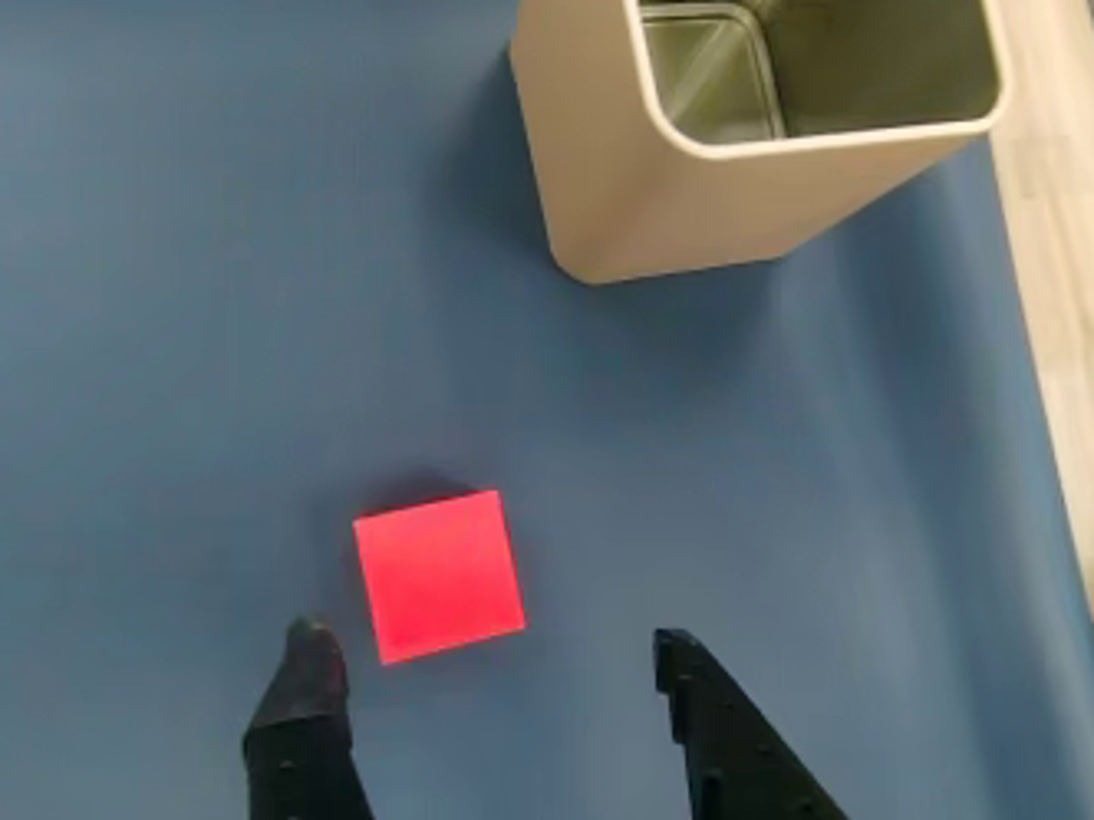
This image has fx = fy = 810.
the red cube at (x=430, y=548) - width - 0.03 m
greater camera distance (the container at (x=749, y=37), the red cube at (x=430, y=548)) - the container
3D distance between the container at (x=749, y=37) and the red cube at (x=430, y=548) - 0.16 m
